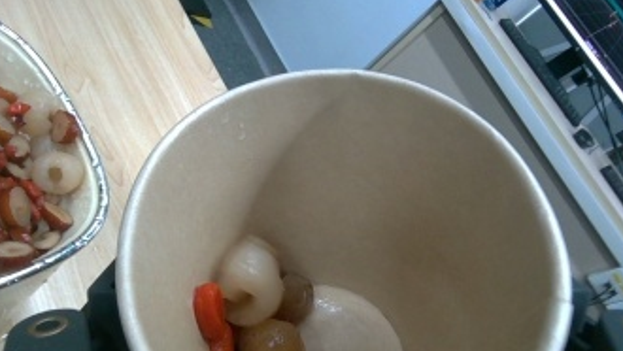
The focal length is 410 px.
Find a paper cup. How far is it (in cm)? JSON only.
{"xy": [346, 263], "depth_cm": 14.1}
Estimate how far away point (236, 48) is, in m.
1.676
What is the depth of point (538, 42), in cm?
165.2
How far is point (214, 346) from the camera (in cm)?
10.4
